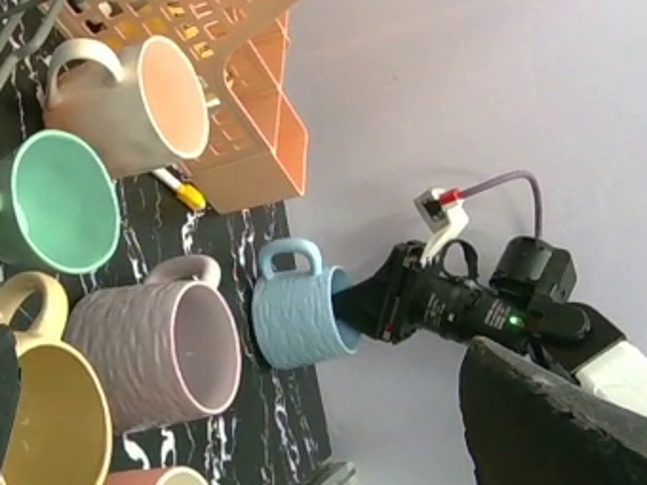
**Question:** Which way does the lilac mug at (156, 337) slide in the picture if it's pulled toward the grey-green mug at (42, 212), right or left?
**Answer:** left

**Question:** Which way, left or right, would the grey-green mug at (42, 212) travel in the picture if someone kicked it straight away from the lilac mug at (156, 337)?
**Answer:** left

